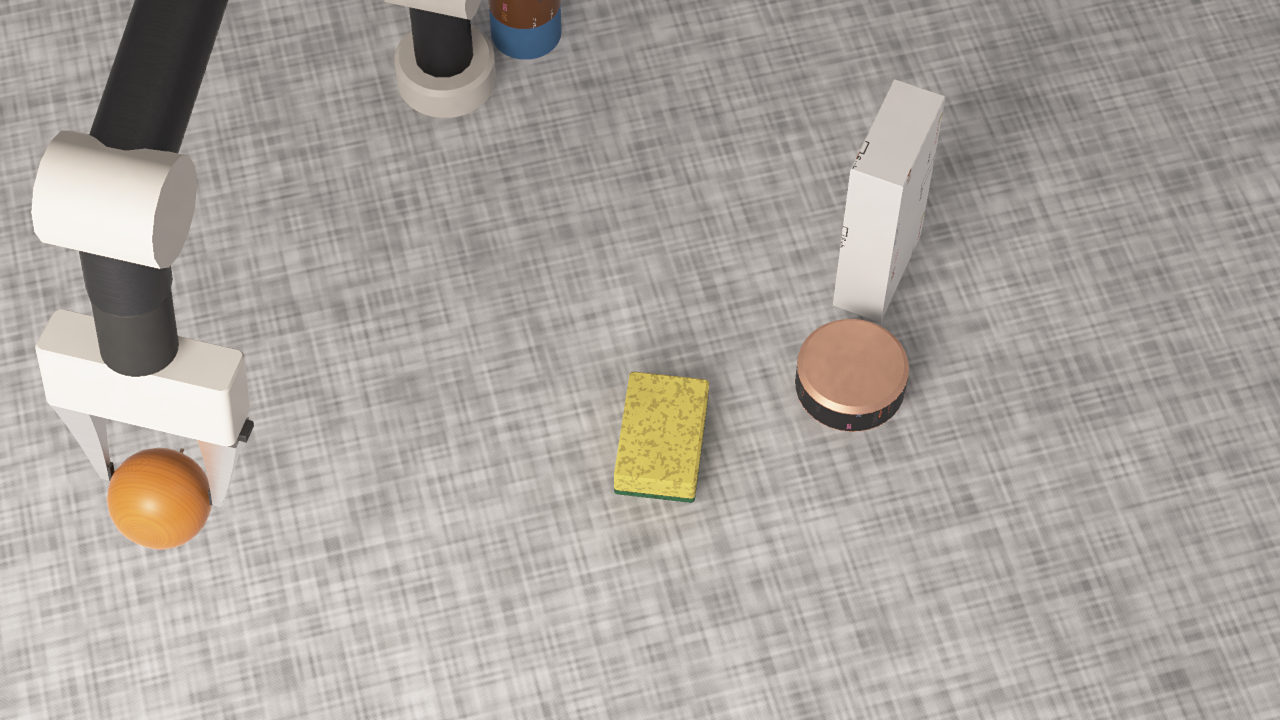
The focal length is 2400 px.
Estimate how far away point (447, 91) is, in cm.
196.0
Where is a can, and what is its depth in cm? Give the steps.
Pixel: (851, 375)
Opposite edges: (843, 430), (859, 320)
Span in the image = √((859 − 843)² + (430 − 320)²) = 111 px
Real span ≈ 8.8 cm
Depth = focal length × real span ÷ span in the image = 2400 × 8.8 ÷ 111 = 190.3 cm
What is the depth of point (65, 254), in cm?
191.6
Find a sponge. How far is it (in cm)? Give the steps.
Pixel: (661, 437)
Opposite edges: (653, 498), (669, 375)
Span in the image = √((669 − 653)² + (498 − 375)²) = 124 px
Real span ≈ 9.8 cm
Depth = focal length × real span ÷ span in the image = 2400 × 9.8 ÷ 124 = 189.7 cm
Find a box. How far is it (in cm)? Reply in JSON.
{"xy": [887, 199], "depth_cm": 175.0}
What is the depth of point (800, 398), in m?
1.84
